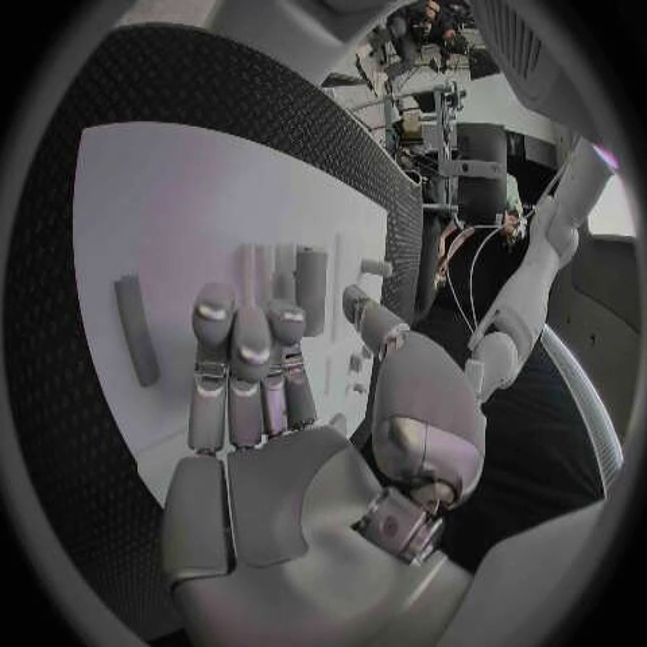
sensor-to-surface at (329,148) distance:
16.8 centimeters
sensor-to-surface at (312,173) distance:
15.5 centimeters
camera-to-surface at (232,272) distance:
12.1 centimeters
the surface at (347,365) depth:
28.1 centimeters
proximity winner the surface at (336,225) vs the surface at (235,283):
the surface at (235,283)
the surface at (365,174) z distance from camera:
22.9 centimeters
